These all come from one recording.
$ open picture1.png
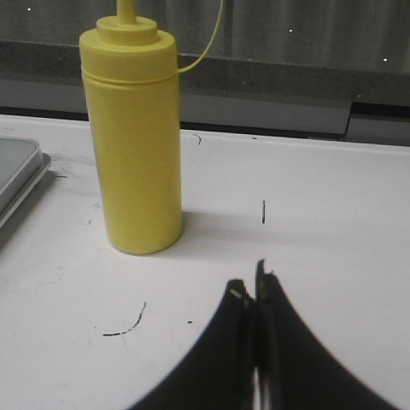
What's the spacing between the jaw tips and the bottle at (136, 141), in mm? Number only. 195
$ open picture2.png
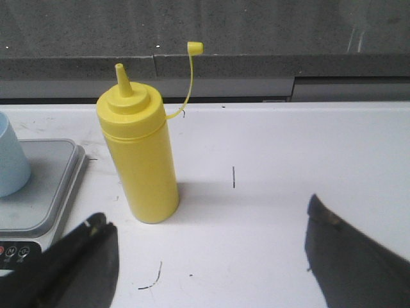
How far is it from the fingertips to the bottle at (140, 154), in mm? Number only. 194
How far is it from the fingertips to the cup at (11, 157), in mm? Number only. 322
